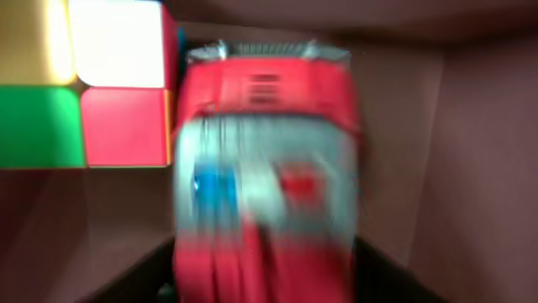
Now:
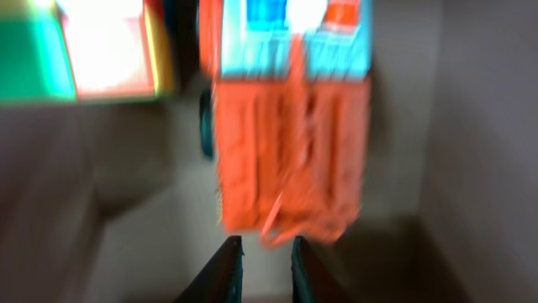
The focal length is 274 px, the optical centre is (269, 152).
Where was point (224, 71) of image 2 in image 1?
moved
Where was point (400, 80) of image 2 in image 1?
[398, 141]
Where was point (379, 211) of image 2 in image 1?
hidden
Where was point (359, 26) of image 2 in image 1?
moved
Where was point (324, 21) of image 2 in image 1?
moved
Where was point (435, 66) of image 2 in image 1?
[431, 129]
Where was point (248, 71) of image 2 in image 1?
moved
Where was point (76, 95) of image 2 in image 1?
[87, 163]
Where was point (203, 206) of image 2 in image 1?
hidden
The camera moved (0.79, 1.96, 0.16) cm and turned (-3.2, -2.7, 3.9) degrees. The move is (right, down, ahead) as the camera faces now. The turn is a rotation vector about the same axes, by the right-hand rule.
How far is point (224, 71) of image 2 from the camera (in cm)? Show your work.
Same point in image 1: it moved, so can't triangulate
Estimated depth ~ 7.3 cm
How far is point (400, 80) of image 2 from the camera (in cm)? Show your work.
Same point in image 1: (398, 141)
Lens distortion: small
Corrected for the turn = (398, 141) rotated by (3.2, 2.7, -3.9) degrees = (413, 116)
Parallax in y = 116 - 80 = 36 px
Pixels from centre = 116 - 152 = -36 px
Depth = (focal length * move down - pixels from centre * move ahead) / parallax = (274 * 1.96 - (-36) * 0.16) / 36 = (537.04 - (-5.76)) / 36 = 542.8 / 36 = 15.1 cm
